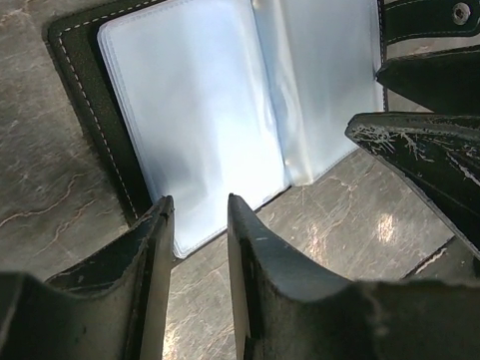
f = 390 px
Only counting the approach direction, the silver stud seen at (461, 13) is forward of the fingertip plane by 8.2 cm.
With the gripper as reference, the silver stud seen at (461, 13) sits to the right.
